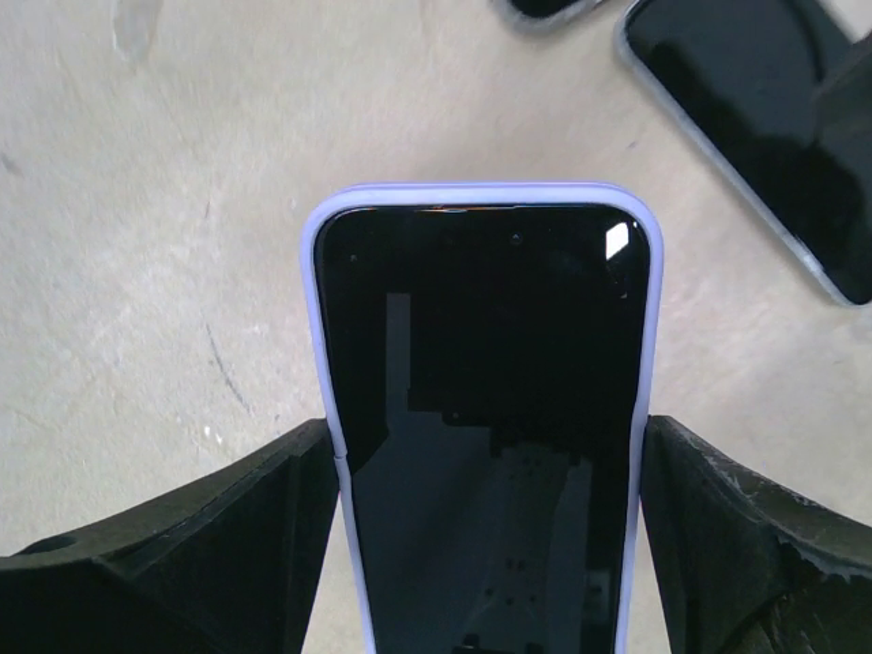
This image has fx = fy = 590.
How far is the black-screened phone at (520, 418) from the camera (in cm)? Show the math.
Actual size: about 7.3 cm
Opposite edges: (327, 418), (646, 418)
Apparent size = 646 - 327 = 319 px
Distance = focal length * actual size / apparent size = 590 * 7.3 / 319 = 13.5 cm
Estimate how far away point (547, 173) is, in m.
0.215
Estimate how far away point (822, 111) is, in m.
0.141
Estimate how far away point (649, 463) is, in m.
0.135
